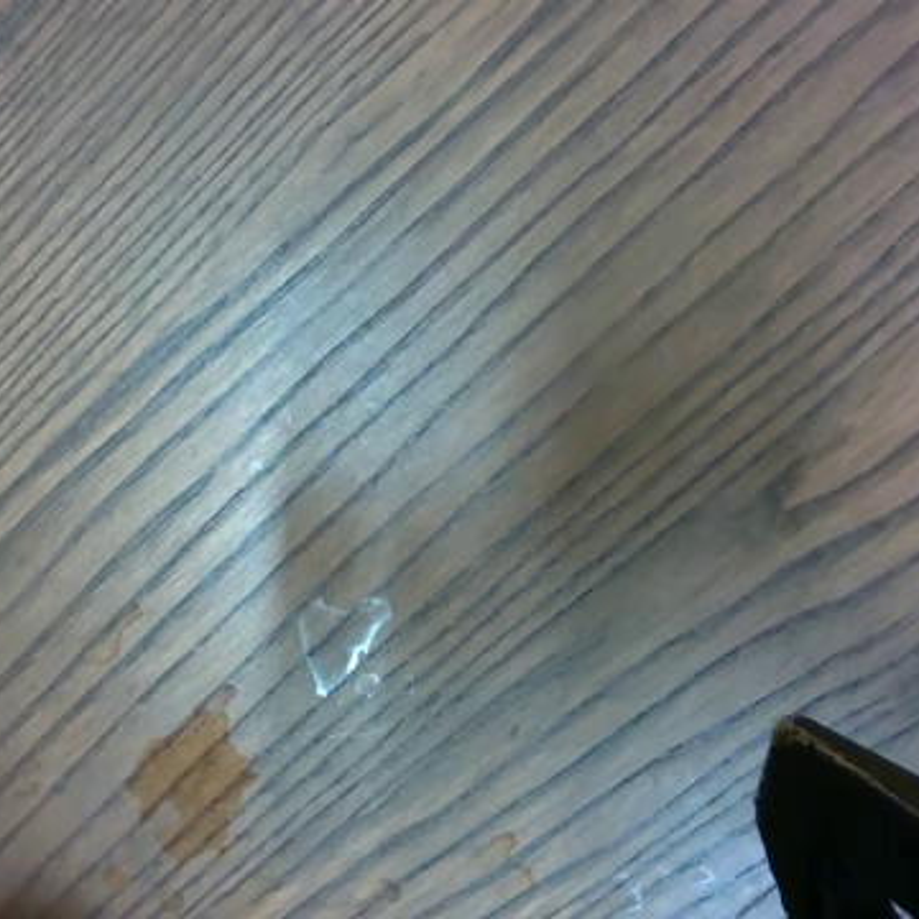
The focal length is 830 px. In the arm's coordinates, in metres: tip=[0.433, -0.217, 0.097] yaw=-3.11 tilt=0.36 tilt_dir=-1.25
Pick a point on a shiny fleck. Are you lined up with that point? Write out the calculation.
Shiny fleck: at (348, 636)
Going straight down, the gripper lands at: (408, 567)
Error right in the image ≈ -0.015 m
Error up in the image ≈ -0.018 m
Image right, in the arm's axes = (cos(yaw), sin(yaw)) = (cos(-3.11), sin(-3.11)) = (-1.000, -0.032)
Image up, in the arm's axes = (-sin(yaw), cos(yaw)) = (0.032, -1.000)
Move = error right × image right + error up × image up = -0.015 × (-1.000, -0.032) + (-0.018) × (0.032, -1.000) = (0.014, 0.018) m
Goal = tip + move = (0.433, -0.217) + (0.014, 0.018) = (0.447, -0.199) m
Length of the move = √(0.014² + 0.018²) = 0.023 m
Lined up (within 0.02 m)? 0.023 ≥ 0.02, so no
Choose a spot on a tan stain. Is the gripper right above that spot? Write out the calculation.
Tan stain: at (190, 772)
Going straight down, the gripper lands at: (408, 567)
Error right in the image ≈ -0.055 m
Error up in the image ≈ -0.054 m
Image right, in the arm's axes = (cos(yaw), sin(yaw)) = (cos(-3.11), sin(-3.11)) = (-1.000, -0.032)
Image up, in the arm's axes = (-sin(yaw), cos(yaw)) = (0.032, -1.000)
Move = error right × image right + error up × image up = -0.055 × (-1.000, -0.032) + (-0.054) × (0.032, -1.000) = (0.053, 0.056) m
Goal = tip + move = (0.433, -0.217) + (0.053, 0.056) = (0.486, -0.161) m
Length of the move = √(0.053² + 0.056²) = 0.077 m
Lined up (within 0.02 m)? 0.077 ≥ 0.02, so no
